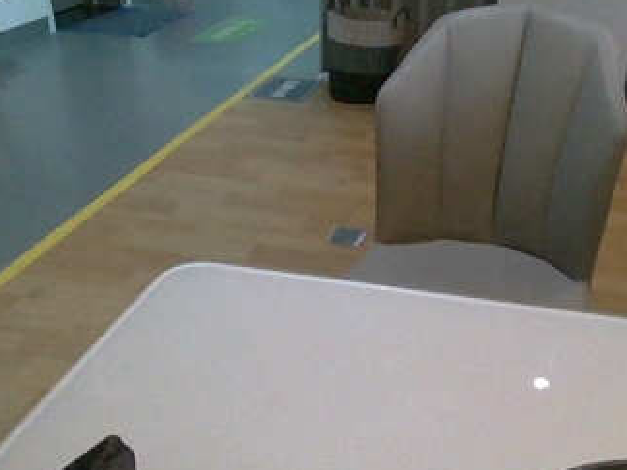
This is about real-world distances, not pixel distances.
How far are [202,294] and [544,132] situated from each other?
0.860 m

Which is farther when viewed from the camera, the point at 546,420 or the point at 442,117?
the point at 442,117

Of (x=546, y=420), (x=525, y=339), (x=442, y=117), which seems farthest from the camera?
(x=442, y=117)

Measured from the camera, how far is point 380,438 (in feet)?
2.073

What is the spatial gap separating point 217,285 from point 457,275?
28.00 inches

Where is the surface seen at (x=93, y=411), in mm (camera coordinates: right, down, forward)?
(-190, 154, 677)

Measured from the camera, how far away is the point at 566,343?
74.4 cm

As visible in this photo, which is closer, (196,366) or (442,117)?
(196,366)

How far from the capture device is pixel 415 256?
5.078 feet

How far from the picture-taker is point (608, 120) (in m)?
1.314

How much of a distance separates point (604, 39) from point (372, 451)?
3.432ft

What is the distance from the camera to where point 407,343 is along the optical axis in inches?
29.68

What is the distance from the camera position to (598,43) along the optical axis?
1.375 meters

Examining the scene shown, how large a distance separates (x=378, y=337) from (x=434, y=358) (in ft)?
0.214

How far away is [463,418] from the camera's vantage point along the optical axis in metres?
0.649

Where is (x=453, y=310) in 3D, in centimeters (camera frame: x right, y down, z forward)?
(14.8, 8.0, 80.5)

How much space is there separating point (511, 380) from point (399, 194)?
886 millimetres

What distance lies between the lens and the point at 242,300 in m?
0.836

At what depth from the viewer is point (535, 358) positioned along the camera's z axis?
0.723m

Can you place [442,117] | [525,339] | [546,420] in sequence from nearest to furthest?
[546,420] < [525,339] < [442,117]

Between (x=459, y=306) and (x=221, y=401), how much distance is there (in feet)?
0.915

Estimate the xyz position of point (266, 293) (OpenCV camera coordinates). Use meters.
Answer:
(-0.051, 0.064, 0.851)
